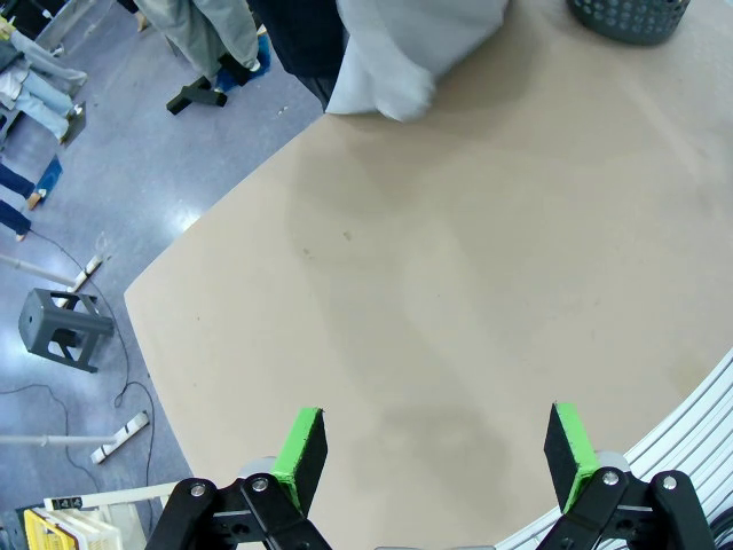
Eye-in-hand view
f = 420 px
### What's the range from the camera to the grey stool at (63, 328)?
It's roughly 155.1 centimetres from the lens.

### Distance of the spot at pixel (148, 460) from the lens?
Its depth is about 158.4 centimetres.

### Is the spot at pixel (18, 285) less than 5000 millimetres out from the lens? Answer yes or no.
Yes

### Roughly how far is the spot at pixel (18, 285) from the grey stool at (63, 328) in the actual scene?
Around 138.7 centimetres.

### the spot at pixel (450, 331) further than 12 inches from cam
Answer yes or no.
Yes

